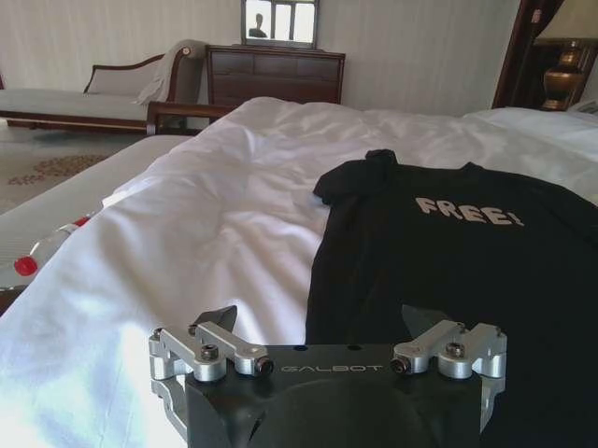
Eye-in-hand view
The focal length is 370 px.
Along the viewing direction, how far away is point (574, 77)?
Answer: 224.6 cm
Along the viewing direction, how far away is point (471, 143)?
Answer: 109.7 cm
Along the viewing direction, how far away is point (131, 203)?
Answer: 43.0 cm
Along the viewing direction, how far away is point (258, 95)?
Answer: 310.1 cm
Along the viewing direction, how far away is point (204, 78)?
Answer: 324.3 cm
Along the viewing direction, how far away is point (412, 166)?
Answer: 75.6 cm
